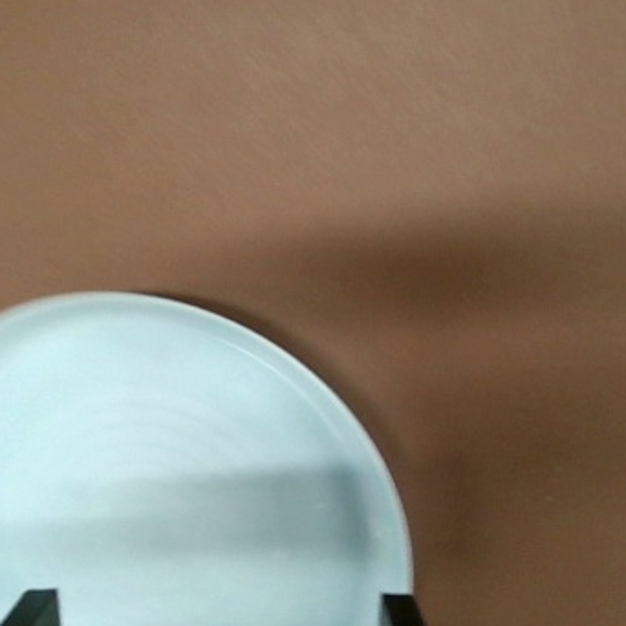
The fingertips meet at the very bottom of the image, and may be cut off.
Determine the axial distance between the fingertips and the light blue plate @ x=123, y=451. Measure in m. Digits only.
0.089
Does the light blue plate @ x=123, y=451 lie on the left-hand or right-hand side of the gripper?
left
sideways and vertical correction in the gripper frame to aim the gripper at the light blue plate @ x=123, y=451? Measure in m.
left 0.041 and up 0.020
